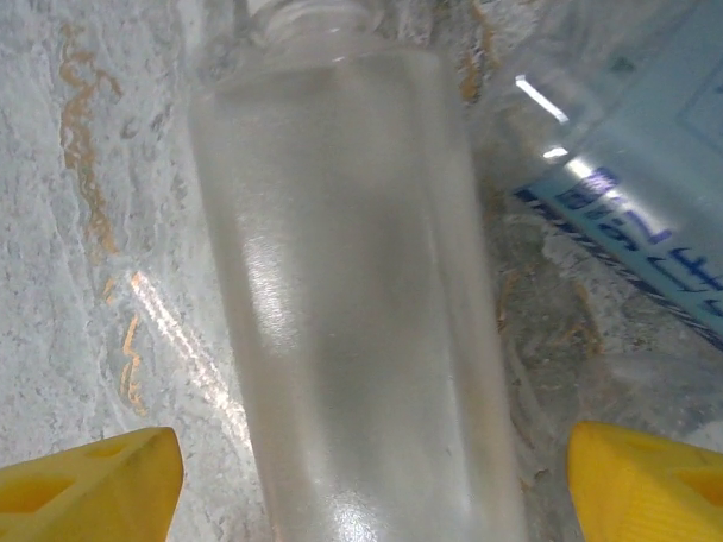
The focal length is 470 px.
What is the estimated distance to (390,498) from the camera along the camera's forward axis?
91 millimetres

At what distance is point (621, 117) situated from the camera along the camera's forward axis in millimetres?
82

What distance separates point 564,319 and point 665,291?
3.7cm

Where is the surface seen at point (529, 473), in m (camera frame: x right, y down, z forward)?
(0.053, 0.064, 0.145)

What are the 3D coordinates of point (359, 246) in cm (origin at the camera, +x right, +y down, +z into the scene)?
(0.0, -0.4, 8.5)

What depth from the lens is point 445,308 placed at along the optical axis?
0.089m

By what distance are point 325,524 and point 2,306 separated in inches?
5.15

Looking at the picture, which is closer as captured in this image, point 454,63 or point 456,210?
point 456,210

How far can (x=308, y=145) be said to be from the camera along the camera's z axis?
0.277ft

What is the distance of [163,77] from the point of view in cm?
14.3

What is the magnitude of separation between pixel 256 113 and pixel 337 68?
17 mm

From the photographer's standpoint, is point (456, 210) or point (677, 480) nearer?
point (677, 480)

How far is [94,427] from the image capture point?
0.502ft

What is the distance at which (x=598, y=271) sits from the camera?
13.9 centimetres

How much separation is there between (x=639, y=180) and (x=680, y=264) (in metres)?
0.021

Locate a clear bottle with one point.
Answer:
(356, 283)

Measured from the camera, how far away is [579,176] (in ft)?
0.291

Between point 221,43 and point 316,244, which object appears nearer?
point 316,244
